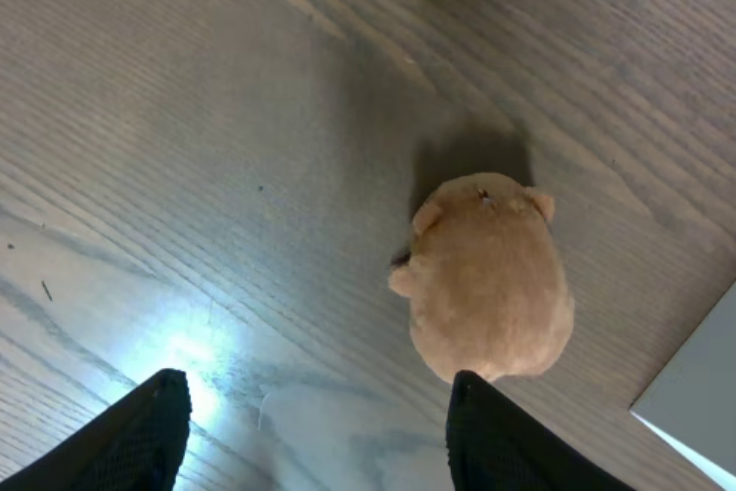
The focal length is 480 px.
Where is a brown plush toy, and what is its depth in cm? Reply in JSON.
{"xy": [482, 283], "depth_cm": 21.9}
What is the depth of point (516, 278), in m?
0.217
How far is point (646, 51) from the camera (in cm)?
29.8
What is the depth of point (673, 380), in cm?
29.6
